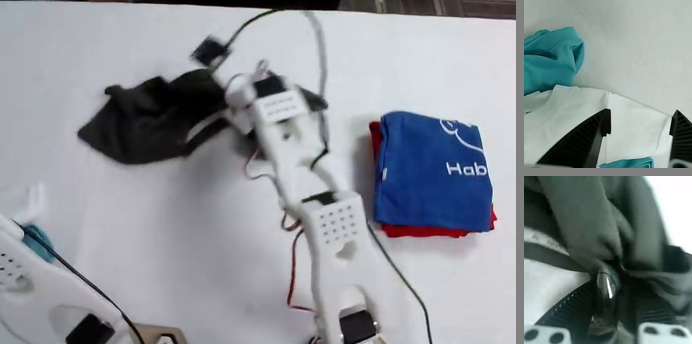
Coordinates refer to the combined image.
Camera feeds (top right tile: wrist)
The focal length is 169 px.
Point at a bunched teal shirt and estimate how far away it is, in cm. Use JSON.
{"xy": [540, 69], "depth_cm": 21.4}
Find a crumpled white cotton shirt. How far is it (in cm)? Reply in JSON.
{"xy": [551, 112], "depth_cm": 19.9}
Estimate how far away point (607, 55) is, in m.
0.239
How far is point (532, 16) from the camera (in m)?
0.242
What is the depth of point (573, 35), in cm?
21.8
